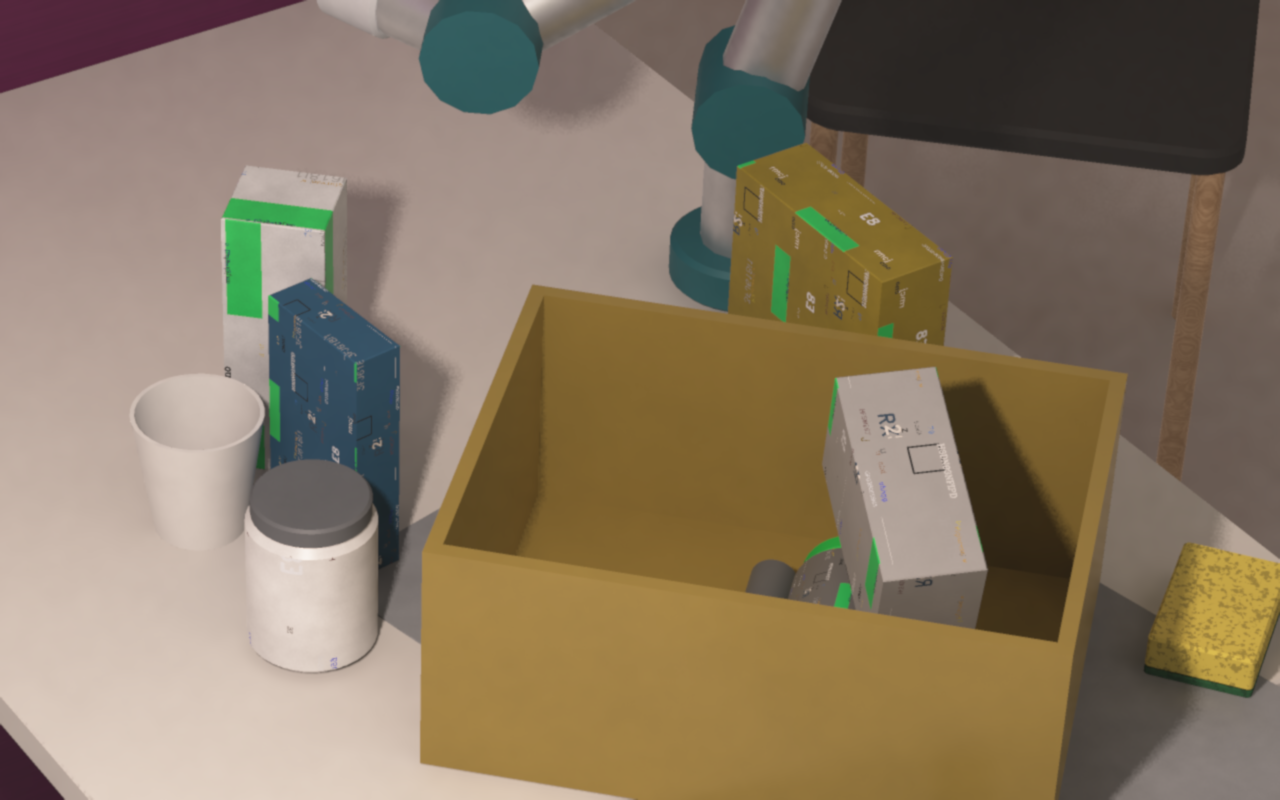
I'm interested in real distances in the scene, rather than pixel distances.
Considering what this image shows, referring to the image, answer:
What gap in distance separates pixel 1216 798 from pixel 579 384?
1.679 feet

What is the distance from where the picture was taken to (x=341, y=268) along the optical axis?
282.1 centimetres

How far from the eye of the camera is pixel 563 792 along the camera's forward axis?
102.59 inches

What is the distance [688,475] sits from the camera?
281.3cm

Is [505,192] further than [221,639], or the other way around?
[505,192]

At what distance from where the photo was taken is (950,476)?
2.562 m

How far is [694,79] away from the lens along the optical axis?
4944 millimetres

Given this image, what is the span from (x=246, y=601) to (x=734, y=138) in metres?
0.528

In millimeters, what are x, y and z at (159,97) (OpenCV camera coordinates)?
(-379, -238, 3257)

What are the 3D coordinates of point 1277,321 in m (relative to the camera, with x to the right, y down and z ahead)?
(0.706, -0.087, 4.577)

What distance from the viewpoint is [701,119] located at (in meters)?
2.957

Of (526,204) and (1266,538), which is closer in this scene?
(526,204)

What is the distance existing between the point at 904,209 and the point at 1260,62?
575 millimetres

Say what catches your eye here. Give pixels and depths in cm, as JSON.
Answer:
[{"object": "cup", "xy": [198, 456], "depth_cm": 272.9}, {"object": "sponge", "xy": [1215, 620], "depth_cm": 272.0}]

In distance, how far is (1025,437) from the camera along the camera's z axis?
8.980ft

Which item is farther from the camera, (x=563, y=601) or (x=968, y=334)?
(x=968, y=334)

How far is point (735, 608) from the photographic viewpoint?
8.191 ft

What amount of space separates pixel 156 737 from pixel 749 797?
38.2 cm
